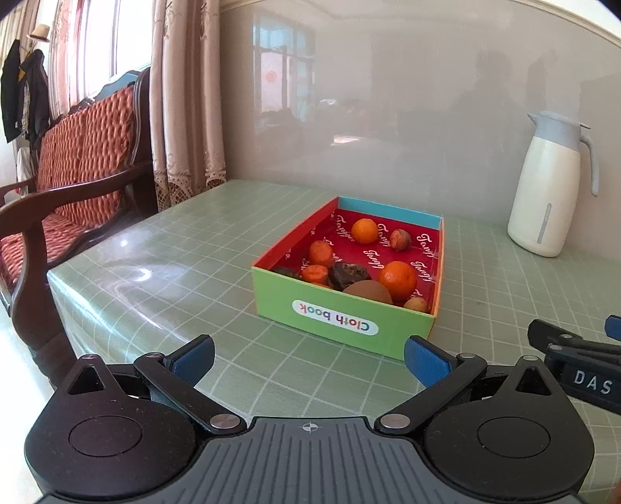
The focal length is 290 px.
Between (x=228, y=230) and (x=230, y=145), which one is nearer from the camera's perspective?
(x=228, y=230)

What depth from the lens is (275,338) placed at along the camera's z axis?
26.1cm

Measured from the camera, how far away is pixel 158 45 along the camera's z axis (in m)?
0.510

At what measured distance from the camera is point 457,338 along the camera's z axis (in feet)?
0.862

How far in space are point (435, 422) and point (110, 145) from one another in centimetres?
108.6

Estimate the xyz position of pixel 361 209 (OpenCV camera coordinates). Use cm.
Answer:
(7.8, -9.0, 43.3)

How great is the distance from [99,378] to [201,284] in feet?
0.895

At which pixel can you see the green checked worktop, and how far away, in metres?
(163, 271), 0.349 metres

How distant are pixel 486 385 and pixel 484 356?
20.0 cm

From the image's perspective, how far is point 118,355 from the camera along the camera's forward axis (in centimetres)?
24.6

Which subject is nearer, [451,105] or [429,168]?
[451,105]

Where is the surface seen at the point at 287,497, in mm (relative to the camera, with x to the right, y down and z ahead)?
(-4, 40, 39)

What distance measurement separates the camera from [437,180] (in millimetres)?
569

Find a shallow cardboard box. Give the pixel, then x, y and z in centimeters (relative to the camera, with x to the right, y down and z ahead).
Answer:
[342, 322], at (2.7, 4.6, 24.3)

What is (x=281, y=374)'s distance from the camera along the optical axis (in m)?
0.225

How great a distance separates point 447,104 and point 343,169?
288 mm

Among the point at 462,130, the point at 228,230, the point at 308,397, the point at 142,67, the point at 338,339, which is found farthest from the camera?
the point at 142,67

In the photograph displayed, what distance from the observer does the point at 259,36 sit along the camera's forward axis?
0.564m

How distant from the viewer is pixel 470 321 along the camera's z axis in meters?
0.284
